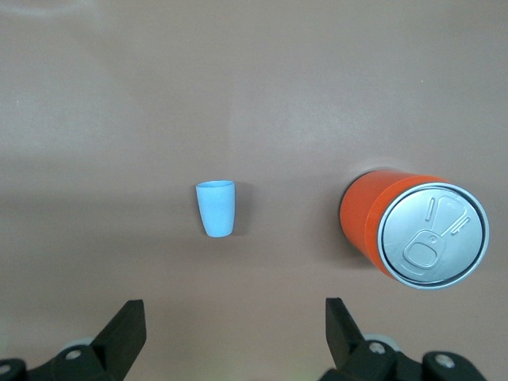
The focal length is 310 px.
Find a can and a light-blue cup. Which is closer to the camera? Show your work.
Can: pixel (418, 225), depth ≈ 44.7 cm
Light-blue cup: pixel (216, 194), depth ≈ 59.0 cm
Comparison: 44.7 < 59.0
Answer: can
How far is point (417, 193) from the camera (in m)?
0.438
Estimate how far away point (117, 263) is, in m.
0.693
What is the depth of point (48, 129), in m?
0.656
